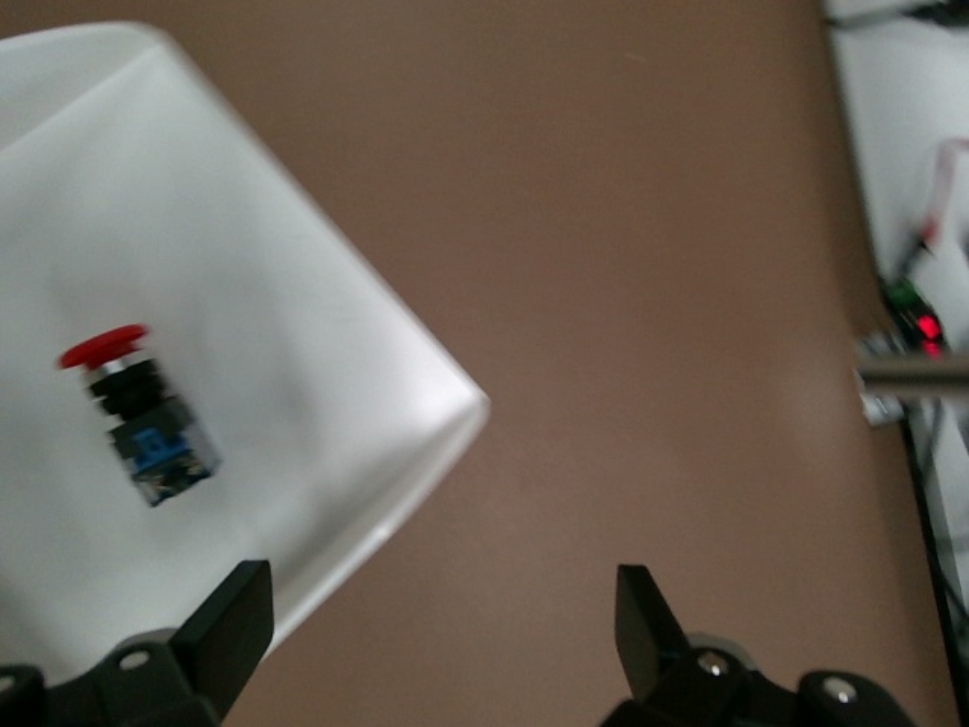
Query: sideways + vertical offset from gripper axis to the button at (137, 411)
Result: 15.3 centimeters to the left, then 2.6 centimeters up
Query: what's the forward distance to the button at (137, 411) from the fingertips along the gripper's pointing direction
Result: 11.4 centimeters
